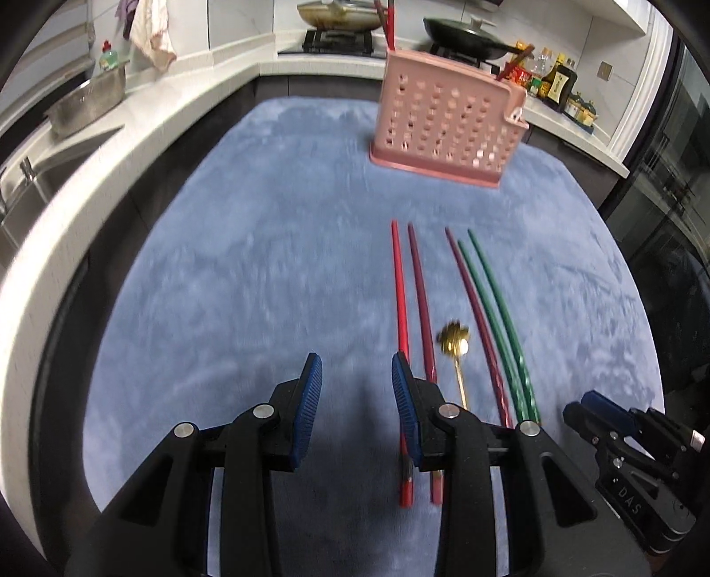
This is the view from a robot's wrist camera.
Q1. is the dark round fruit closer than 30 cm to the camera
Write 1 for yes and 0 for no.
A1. I can't see the dark round fruit here.

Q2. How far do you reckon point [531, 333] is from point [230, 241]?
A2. about 29.2 cm

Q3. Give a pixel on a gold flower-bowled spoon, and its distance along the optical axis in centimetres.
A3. [454, 346], 19.2 cm

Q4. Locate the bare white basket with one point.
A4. No bare white basket in view, so I can't say.

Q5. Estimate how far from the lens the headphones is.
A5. I don't see any headphones in this image.

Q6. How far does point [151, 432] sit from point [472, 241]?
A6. about 33.6 cm

